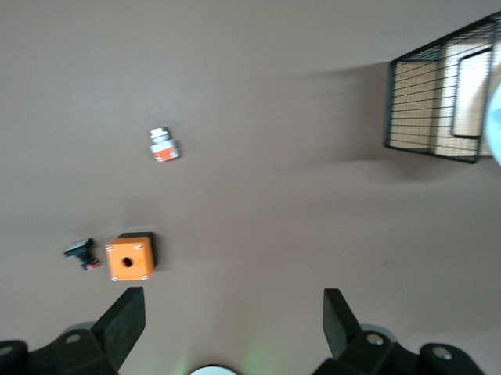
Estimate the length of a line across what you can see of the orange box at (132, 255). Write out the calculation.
Physical size ≈ 8.7 cm
Opposite edges: (107, 257), (154, 255)
Apparent size = √((154 - 107)² + (257 - 255)²) = 47 px
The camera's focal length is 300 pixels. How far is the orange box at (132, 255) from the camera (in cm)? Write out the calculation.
Distance = focal length · physical size / apparent size = 300 · 8.7 / 47 = 55.5 cm
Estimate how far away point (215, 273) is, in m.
0.654
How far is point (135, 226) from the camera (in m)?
0.636
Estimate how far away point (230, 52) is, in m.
0.554
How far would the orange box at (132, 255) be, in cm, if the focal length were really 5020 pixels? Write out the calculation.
Distance = focal length · physical size / apparent size = 5020 · 8.7 / 47 = 929.2 cm
